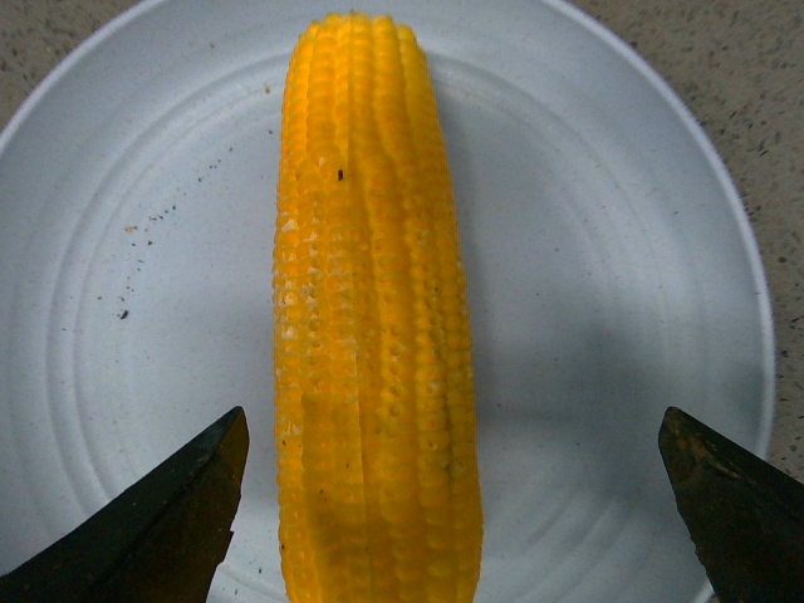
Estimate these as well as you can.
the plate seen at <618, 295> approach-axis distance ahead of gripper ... 5.3 cm
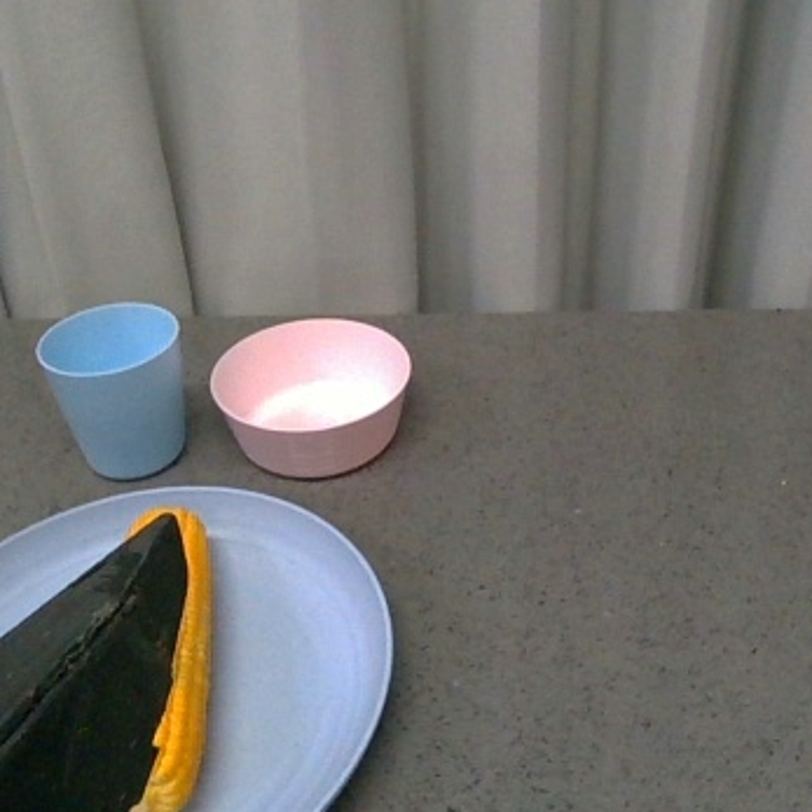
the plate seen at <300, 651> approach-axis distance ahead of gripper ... 21.5 cm
